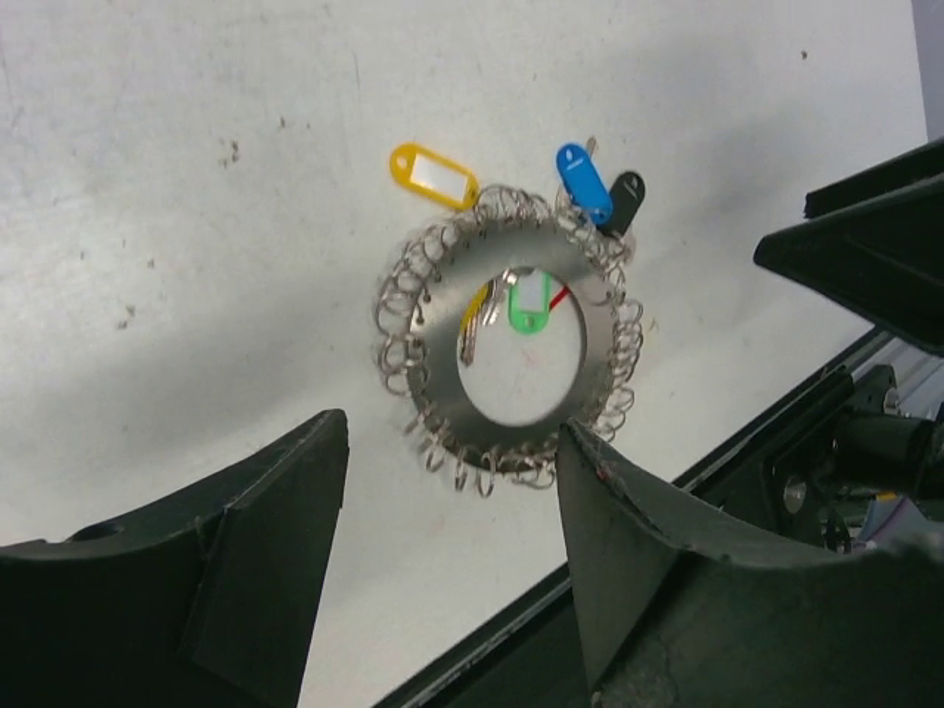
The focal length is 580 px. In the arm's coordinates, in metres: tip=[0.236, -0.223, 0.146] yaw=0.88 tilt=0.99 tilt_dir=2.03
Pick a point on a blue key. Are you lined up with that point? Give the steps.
Blue key: pixel (581, 180)
Where the gripper would land, going straight down: (309, 394)
Error right in the image ≈ 0.152 m
Error up in the image ≈ 0.117 m
Image right, in the arm's axes = (cos(yaw), sin(yaw)) = (cos(0.88), sin(0.88)) = (0.637, 0.771)
Image up, in the arm's axes = (-sin(yaw), cos(yaw)) = (-0.771, 0.637)
Move = error right × image right + error up × image up = 0.152 × (0.637, 0.771) + 0.117 × (-0.771, 0.637) = (0.007, 0.192) m
Target = tip + move = (0.236, -0.223) + (0.007, 0.192) = (0.243, -0.031) m
Distance to move = √(0.007² + 0.192²) = 0.192 m
Lined up (within 0.02 m)? 0.192 ≥ 0.02, so no
